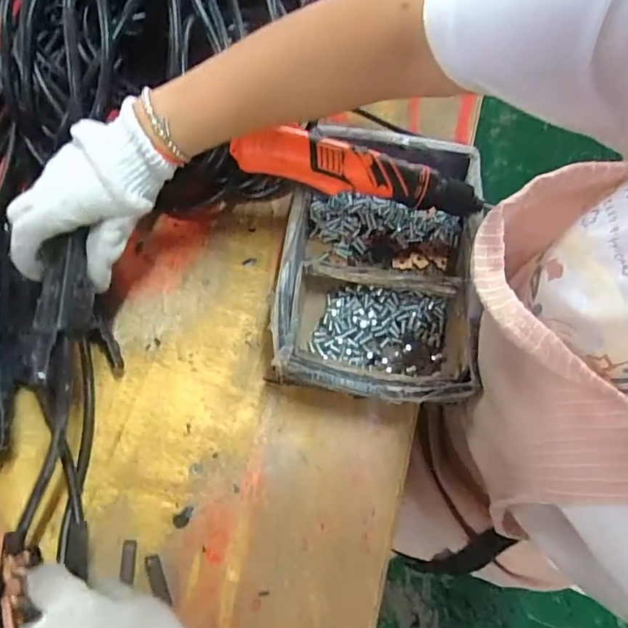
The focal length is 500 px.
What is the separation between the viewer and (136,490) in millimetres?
417

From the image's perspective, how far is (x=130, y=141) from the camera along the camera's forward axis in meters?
0.384

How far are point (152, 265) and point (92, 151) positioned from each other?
0.130m

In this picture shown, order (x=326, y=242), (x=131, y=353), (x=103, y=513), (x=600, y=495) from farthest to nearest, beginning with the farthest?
(x=326, y=242) → (x=131, y=353) → (x=103, y=513) → (x=600, y=495)

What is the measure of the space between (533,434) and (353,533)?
0.190 metres

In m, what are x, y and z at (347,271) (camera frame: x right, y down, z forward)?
(0.030, -0.039, 0.457)

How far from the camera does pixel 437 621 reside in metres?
1.097

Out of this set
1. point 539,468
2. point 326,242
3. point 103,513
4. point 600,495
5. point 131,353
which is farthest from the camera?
point 326,242

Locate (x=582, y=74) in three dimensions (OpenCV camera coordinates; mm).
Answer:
(144, -129, 269)

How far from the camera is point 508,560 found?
1.558 ft

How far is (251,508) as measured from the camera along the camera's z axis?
41.7 centimetres

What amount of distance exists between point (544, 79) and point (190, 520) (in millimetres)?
400

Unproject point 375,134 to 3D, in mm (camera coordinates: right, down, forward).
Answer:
(61, -177, 494)

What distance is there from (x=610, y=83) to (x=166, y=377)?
0.391 metres

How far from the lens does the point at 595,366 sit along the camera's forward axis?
10.61 inches

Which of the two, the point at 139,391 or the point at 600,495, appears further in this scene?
the point at 139,391

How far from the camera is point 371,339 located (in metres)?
0.466

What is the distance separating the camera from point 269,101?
1.197ft

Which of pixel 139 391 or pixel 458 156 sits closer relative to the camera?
pixel 139 391

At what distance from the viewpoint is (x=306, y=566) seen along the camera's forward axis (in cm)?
40.2

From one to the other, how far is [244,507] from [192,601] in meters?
0.077

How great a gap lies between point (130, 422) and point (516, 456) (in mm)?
311

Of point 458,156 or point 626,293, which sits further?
point 458,156
